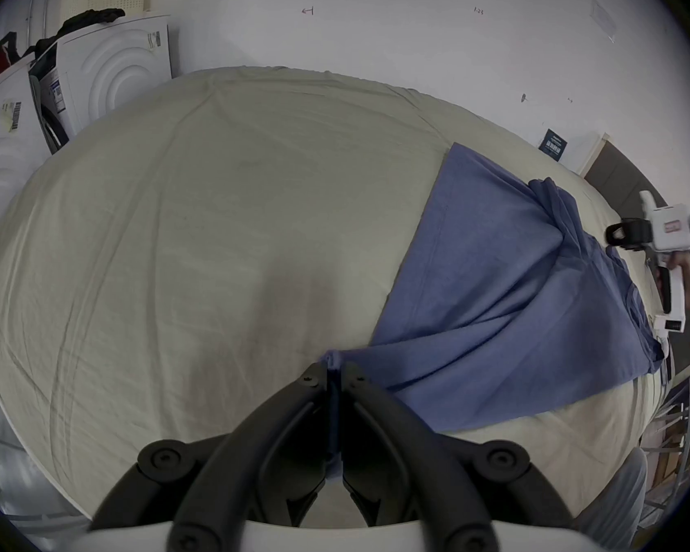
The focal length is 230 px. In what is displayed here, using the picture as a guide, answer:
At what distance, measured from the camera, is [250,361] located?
114 millimetres

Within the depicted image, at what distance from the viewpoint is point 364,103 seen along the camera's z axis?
1.258ft

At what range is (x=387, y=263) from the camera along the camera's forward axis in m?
0.17

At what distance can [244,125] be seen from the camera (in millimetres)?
253

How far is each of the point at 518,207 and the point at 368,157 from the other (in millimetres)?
217

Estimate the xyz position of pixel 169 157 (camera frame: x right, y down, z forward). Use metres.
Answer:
(-0.204, -0.137, 0.196)

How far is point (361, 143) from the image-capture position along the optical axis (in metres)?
0.27

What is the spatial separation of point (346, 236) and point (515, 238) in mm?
200

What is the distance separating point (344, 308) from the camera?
0.466 feet

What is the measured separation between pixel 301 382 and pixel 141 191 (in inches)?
9.38

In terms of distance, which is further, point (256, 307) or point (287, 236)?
point (287, 236)

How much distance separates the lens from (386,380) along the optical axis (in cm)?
12.7

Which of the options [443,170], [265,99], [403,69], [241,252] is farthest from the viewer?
[403,69]

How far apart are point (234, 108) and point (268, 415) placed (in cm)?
41.9

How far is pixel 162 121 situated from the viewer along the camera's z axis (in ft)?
0.82

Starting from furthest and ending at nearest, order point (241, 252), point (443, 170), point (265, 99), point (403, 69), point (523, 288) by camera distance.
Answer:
point (403, 69) > point (265, 99) > point (443, 170) > point (523, 288) > point (241, 252)

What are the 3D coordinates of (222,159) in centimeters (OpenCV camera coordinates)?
(-12.9, -12.3, 20.3)

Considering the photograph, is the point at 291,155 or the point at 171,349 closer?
the point at 171,349

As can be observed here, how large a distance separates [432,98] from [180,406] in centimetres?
97.1

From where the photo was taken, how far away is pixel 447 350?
14.0cm

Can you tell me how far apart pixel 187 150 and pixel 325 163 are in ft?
0.56

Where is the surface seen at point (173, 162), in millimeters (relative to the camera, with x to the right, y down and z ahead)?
(-192, -126, 193)
